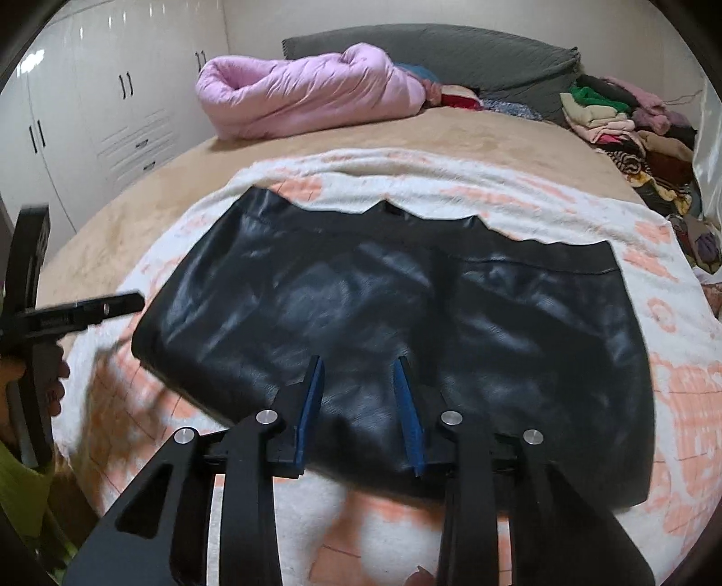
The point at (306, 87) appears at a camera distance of 71 cm.
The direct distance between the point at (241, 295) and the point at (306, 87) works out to 85 cm.
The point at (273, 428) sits 7 cm from the camera.
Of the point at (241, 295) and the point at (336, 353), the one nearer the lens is the point at (336, 353).
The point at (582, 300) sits 19 cm from the camera.
